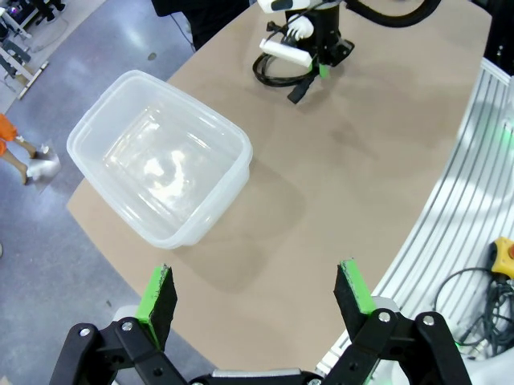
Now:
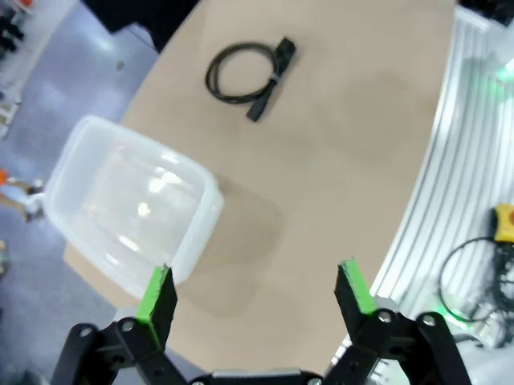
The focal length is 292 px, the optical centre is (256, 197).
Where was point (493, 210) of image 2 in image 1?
[493, 244]
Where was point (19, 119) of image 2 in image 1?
[40, 84]
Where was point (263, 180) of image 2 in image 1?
[290, 165]
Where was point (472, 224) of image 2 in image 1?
[471, 255]
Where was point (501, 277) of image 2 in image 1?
[493, 309]
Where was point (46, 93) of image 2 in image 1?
[73, 66]
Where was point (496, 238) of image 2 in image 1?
[493, 269]
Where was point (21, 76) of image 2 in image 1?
[52, 44]
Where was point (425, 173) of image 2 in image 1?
[434, 198]
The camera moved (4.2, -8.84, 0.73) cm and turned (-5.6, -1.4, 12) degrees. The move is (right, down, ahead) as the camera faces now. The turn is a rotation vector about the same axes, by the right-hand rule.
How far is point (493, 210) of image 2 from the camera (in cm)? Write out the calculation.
Same point in image 1: (493, 244)
Lens distortion: too large to triangulate
Depth by eye ≈ 51.0 cm
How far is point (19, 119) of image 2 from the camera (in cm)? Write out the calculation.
Same point in image 1: (40, 84)
Lens distortion: too large to triangulate
Depth by eye ≈ 211.5 cm
